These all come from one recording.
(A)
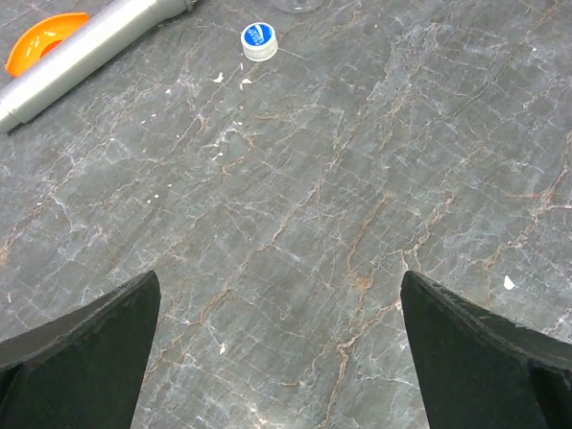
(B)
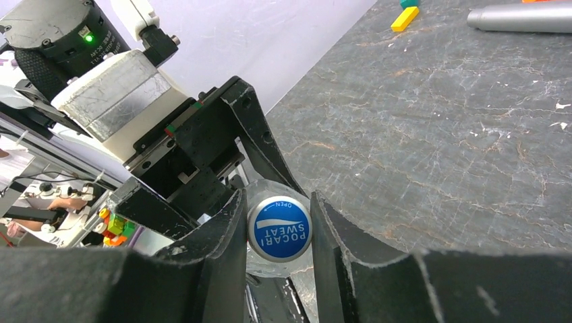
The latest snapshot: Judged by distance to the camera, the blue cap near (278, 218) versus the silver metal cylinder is closer.
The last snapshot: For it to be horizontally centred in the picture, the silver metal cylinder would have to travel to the left.
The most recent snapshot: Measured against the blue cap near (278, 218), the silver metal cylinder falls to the right in the image.
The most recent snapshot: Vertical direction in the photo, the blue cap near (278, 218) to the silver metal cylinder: up.
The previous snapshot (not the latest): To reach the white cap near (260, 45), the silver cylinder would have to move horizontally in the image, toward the right.
